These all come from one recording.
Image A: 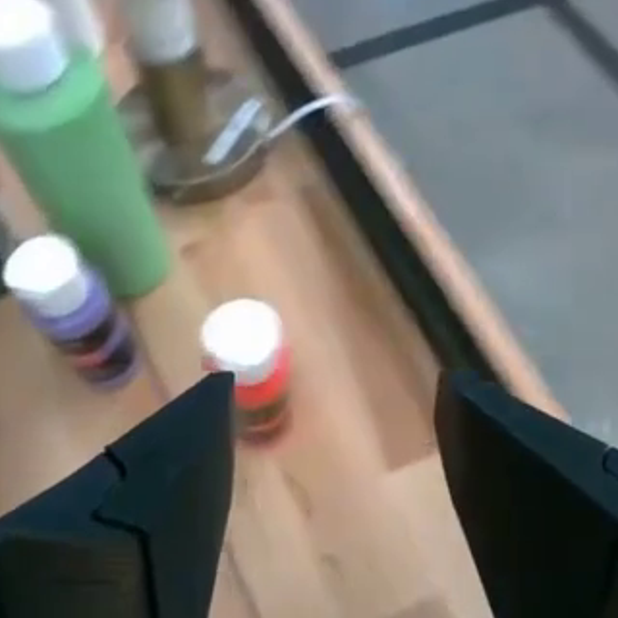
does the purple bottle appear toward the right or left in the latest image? Left
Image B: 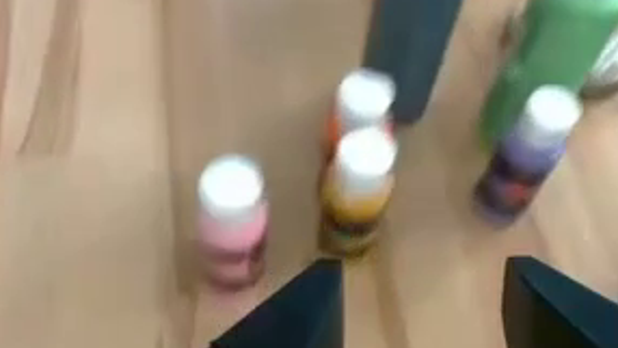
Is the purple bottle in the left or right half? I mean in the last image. Right
